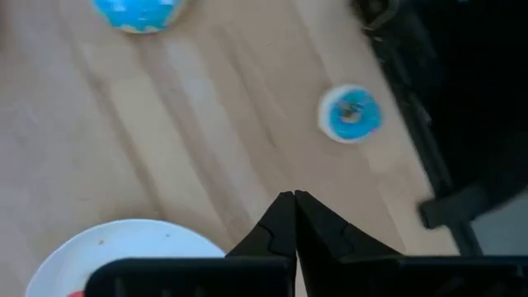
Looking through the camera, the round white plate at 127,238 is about twenty-three centimetres away.
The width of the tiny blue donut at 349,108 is five centimetres.
